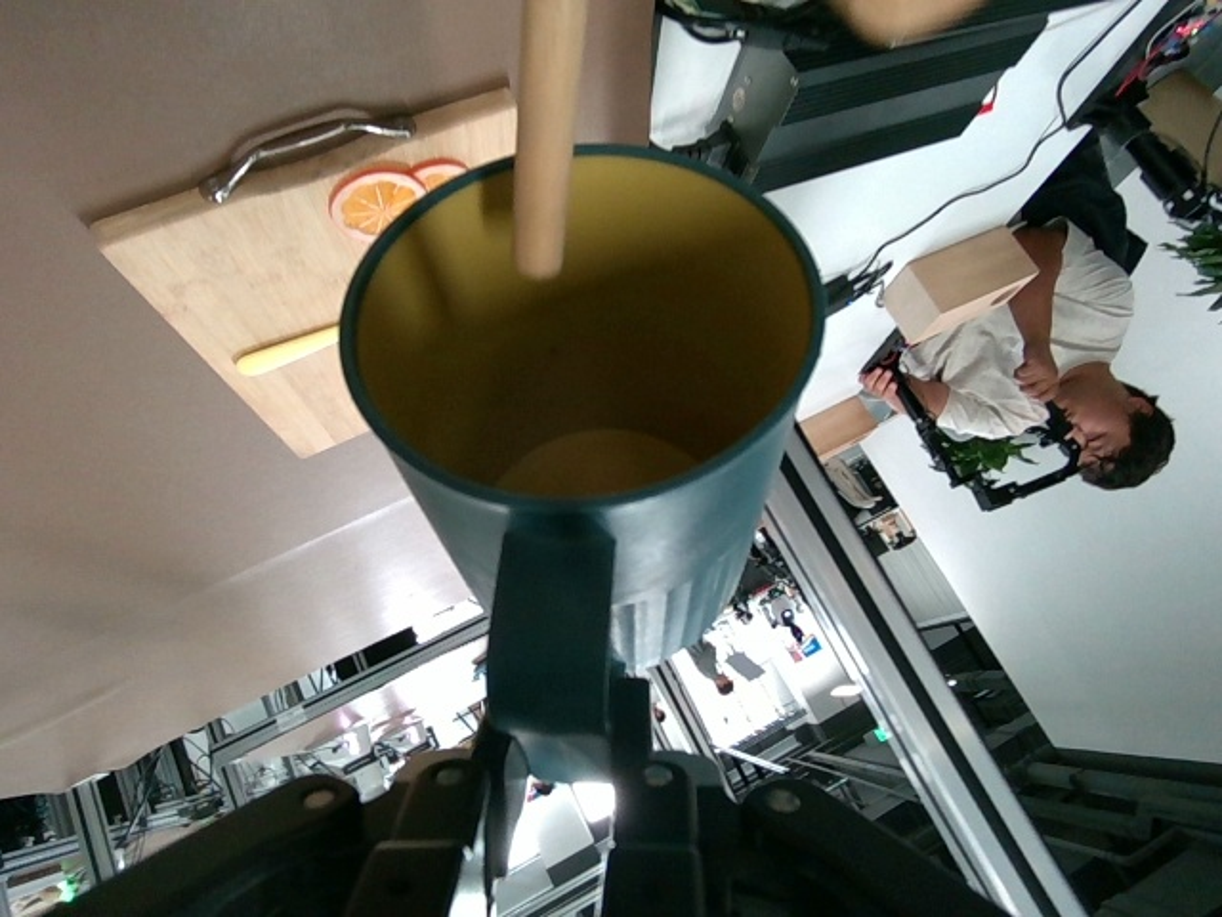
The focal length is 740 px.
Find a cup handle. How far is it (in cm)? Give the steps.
Pixel: (548, 635)
Edges: (489, 649), (608, 652)
Apparent size = sqrt((608 - 489)^2 + (652 - 649)^2) = 119 px
Real size: about 1.8 cm
Depth = focal length * real size / apparent size = 740 * 1.8 / 119 = 11.2 cm
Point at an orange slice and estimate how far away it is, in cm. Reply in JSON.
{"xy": [367, 201], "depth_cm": 43.4}
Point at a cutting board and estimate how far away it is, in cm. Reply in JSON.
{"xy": [249, 272], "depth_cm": 44.6}
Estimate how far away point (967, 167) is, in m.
0.88
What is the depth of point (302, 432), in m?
0.65
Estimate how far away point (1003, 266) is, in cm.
112.6
